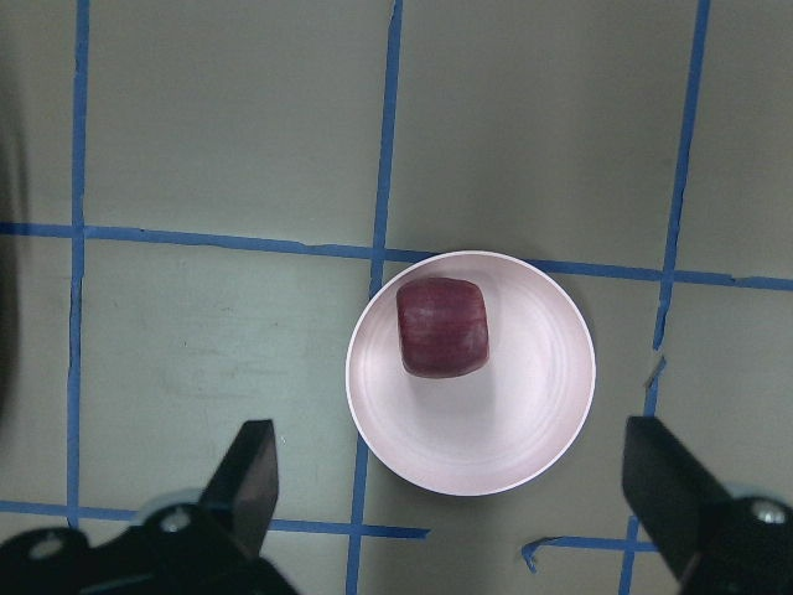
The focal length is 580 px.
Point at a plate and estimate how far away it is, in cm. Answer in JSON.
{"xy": [480, 433], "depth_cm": 47.8}
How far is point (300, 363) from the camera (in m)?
0.47
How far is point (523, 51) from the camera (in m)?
0.45
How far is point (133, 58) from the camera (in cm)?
43.9
